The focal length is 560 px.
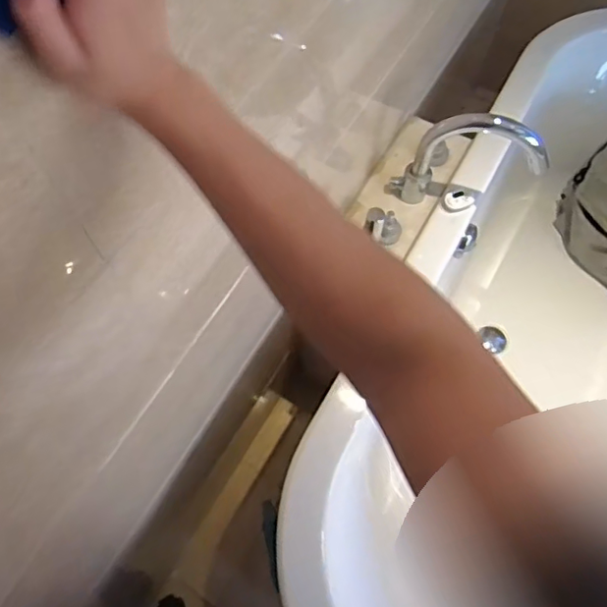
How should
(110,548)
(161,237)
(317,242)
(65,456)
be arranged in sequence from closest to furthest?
(317,242)
(161,237)
(65,456)
(110,548)

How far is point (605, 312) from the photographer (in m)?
1.403

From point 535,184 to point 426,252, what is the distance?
0.566 metres

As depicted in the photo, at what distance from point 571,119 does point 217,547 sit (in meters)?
1.324

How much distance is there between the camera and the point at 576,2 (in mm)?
1407

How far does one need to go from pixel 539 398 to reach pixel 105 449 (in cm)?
108.5

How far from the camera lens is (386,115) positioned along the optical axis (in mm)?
1055

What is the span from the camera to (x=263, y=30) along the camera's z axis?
467mm

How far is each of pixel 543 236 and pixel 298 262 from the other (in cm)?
129.9

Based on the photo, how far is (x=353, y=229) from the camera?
35.2 cm

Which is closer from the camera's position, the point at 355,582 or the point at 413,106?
the point at 355,582

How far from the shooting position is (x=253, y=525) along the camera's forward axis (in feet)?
4.580

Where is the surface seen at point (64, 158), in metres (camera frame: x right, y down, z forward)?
(-0.155, -0.094, 0.340)

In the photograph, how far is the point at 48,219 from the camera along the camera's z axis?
358mm

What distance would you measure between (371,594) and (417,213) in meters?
0.633

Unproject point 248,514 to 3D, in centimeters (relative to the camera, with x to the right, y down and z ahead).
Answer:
(-13.7, 48.3, 140.1)

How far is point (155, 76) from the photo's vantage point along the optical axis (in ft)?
0.952

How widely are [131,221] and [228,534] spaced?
1.095 metres

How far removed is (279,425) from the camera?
1432 millimetres

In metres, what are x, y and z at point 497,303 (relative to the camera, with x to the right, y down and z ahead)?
(0.477, -0.013, 1.435)

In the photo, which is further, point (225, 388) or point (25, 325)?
point (225, 388)

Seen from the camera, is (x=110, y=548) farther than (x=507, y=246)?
No

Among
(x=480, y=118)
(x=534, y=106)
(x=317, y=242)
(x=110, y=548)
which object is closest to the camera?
(x=317, y=242)
